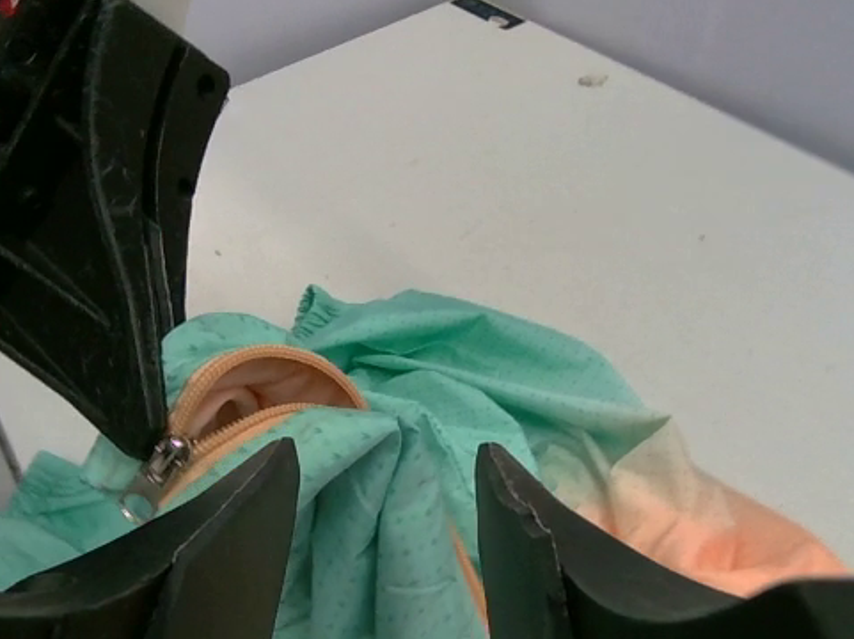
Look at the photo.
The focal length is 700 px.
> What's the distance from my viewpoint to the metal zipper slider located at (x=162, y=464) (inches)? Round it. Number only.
7
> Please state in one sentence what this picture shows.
The picture shows black robotic gripper parts around a teal and peach zippered fabric item lying on a white surface.
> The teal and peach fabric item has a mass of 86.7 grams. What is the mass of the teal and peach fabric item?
86.7 grams
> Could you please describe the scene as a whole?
A crumpled piece of thin fabric, fading from teal to peach, rests on a white surface with a few small marks. A partly open peach zipper curves across it, and a black mechanical part reaches down to the zipper from the left. Two dark gripper fingers are visible along the bottom edge.
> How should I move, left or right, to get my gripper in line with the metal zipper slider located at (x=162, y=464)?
left
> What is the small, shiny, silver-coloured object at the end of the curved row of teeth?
It is a metal zipper slider with a pull tab.
